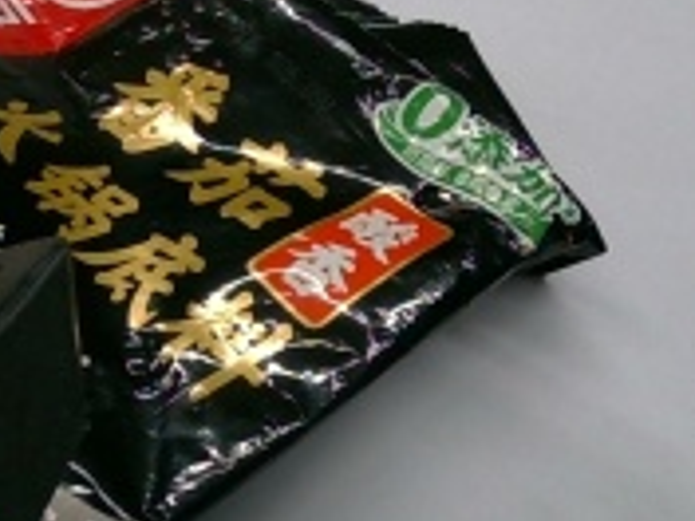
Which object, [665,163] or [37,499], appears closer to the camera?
[37,499]

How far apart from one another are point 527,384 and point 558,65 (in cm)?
11.1

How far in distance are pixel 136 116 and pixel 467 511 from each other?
0.09m

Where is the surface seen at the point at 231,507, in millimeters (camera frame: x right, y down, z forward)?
(-18, 39, 136)

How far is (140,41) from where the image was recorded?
0.563ft

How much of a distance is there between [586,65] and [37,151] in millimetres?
156

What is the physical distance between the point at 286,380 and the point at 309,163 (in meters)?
0.05

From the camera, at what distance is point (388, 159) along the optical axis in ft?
0.51

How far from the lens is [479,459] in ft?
0.49

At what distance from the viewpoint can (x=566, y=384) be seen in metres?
0.17

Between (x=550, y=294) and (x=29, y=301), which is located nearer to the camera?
(x=29, y=301)

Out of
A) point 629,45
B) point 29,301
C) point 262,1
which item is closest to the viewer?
point 29,301

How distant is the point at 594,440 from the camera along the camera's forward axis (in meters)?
0.16

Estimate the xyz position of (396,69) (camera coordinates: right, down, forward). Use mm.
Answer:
(10, -38, 167)

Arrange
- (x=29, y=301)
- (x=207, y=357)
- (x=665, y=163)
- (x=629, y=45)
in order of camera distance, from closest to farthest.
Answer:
(x=29, y=301) < (x=207, y=357) < (x=665, y=163) < (x=629, y=45)

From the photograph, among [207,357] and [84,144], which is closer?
[207,357]

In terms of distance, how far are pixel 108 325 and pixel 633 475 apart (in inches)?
3.73

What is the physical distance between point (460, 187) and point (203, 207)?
45 millimetres

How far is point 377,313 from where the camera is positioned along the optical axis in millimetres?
133

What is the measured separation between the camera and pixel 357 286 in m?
0.14

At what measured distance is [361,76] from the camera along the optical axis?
0.542 feet

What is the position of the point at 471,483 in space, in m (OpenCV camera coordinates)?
(0.021, 0.038, 0.147)

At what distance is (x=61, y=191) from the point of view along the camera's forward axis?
5.71 inches
